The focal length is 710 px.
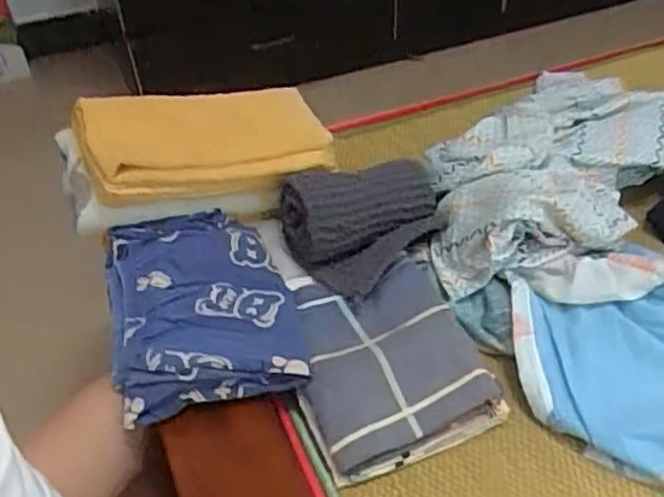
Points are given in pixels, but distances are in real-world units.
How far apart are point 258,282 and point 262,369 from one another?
14.7cm

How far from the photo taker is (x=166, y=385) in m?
0.723

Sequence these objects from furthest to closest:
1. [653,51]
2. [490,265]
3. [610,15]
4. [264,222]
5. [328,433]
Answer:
[610,15] > [653,51] > [264,222] > [490,265] > [328,433]

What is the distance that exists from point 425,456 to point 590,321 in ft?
0.831

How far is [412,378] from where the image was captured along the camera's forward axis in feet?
2.426

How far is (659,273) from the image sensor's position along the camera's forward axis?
0.816 m

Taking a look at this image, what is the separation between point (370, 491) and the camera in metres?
0.709

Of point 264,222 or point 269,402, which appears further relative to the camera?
point 264,222

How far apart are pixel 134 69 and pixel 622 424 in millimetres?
1629

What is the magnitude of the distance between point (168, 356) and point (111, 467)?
0.434ft

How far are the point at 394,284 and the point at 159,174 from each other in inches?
12.03

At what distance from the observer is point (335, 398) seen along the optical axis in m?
0.731

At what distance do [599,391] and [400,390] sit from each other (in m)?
0.221

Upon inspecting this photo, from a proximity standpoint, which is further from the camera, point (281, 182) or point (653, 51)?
point (653, 51)

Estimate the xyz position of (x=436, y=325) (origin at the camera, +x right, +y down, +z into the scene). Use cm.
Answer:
(11.6, 8.5, 78.2)

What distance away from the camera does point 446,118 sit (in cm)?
122.3

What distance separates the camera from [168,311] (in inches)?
30.87

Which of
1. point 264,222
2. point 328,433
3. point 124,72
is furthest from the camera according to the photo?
point 124,72

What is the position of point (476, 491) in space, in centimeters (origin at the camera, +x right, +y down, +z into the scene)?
(14.7, 24.9, 72.1)

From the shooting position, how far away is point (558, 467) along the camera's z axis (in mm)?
733

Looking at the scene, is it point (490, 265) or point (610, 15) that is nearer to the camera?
point (490, 265)

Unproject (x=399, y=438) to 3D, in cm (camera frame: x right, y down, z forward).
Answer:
(6.9, 19.5, 72.3)

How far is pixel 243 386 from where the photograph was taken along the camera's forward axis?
735 mm
